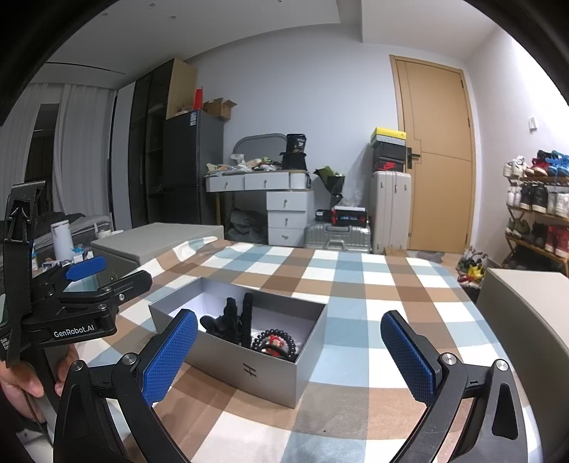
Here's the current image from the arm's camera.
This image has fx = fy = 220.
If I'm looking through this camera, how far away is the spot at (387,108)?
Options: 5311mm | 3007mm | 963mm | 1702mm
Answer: 1702mm
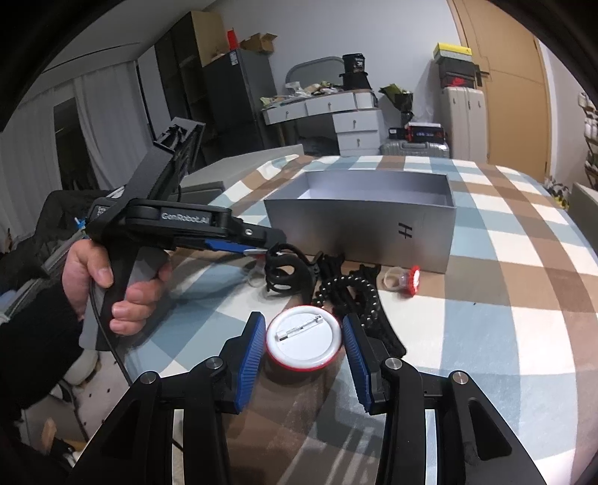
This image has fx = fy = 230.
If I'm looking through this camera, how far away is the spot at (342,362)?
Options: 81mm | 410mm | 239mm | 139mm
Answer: 139mm
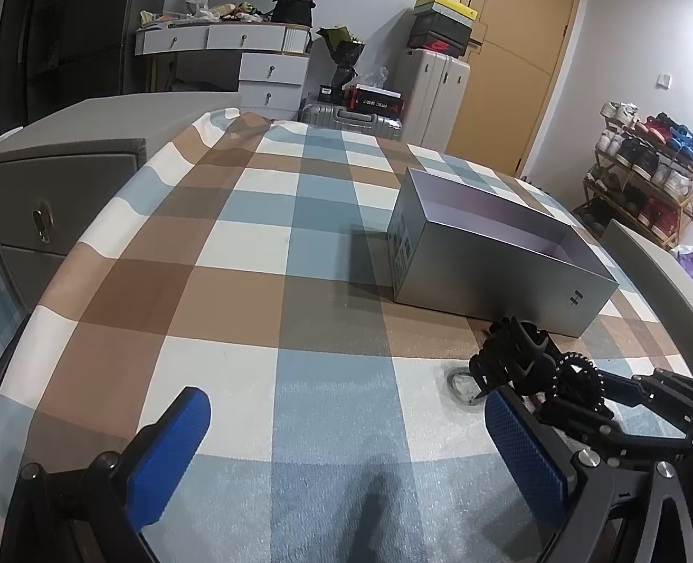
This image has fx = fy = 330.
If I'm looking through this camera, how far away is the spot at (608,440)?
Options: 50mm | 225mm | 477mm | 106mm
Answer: 106mm
